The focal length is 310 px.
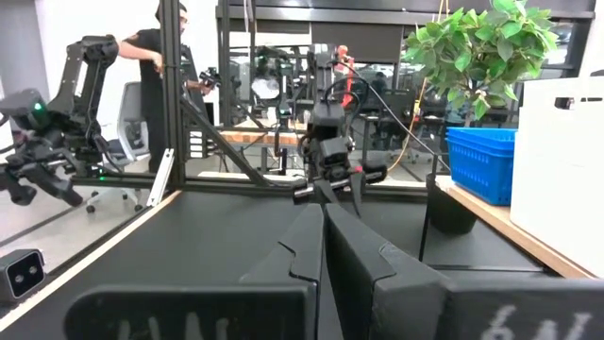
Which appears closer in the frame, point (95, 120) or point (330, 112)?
point (330, 112)

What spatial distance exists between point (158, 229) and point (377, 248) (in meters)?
0.583

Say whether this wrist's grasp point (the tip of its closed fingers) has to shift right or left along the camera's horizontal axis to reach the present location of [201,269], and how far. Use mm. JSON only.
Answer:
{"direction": "left", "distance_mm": 155}

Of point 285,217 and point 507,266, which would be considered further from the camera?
point 285,217

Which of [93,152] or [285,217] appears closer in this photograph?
[285,217]

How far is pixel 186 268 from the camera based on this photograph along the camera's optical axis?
448 mm

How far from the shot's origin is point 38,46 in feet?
9.827

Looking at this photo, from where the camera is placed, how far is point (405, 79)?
15.298 ft

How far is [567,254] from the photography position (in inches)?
8.78

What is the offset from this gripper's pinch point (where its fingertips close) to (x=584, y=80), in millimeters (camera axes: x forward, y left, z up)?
(93, -177, 78)

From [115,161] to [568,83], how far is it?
0.939m

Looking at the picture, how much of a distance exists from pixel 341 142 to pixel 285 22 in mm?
4965

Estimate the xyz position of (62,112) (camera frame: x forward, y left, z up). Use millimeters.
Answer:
(672, 526, 126)

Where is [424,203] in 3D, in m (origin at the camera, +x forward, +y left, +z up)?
(0.756, -0.304, -0.082)

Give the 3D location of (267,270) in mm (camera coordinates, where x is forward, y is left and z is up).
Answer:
(63, 7, -21)

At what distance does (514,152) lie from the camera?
28.2 centimetres

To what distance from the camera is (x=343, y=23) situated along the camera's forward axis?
15.967 ft

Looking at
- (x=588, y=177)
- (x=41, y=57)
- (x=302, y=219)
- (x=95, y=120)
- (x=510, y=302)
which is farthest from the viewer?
(x=41, y=57)

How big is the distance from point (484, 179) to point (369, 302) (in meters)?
0.337

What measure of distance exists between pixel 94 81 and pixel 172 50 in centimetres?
21.5

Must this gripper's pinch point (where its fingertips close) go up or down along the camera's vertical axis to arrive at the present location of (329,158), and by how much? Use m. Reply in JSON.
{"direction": "up", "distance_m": 0.040}

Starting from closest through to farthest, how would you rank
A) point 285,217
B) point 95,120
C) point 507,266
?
1. point 507,266
2. point 285,217
3. point 95,120

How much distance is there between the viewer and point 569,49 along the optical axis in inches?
170.93

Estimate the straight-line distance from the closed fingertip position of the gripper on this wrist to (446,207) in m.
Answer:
0.567

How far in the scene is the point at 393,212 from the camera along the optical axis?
0.691 m

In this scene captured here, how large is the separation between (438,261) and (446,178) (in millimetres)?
147

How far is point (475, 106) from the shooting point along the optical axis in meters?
0.560
